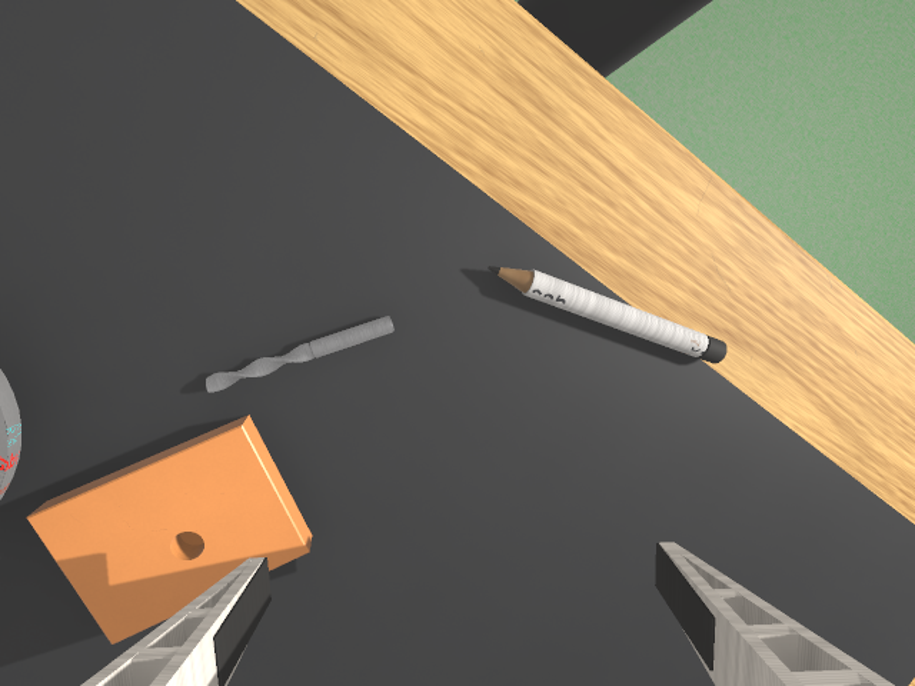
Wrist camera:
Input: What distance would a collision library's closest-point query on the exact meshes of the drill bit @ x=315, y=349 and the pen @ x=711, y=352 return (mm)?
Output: 38 millimetres
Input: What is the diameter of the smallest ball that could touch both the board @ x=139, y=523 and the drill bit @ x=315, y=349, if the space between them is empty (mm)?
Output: 12 millimetres
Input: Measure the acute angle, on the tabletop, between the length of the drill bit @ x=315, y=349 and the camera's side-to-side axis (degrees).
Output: 17°
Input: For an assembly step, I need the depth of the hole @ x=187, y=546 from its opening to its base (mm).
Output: 9 millimetres
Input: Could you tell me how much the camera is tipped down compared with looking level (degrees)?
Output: 75°
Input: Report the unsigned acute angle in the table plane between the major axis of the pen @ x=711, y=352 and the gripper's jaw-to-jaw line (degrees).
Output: 22°
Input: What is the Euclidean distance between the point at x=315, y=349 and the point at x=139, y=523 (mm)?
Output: 77 millimetres
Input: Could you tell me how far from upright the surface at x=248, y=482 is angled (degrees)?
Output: 90°
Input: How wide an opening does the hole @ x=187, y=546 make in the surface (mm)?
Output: 10 millimetres
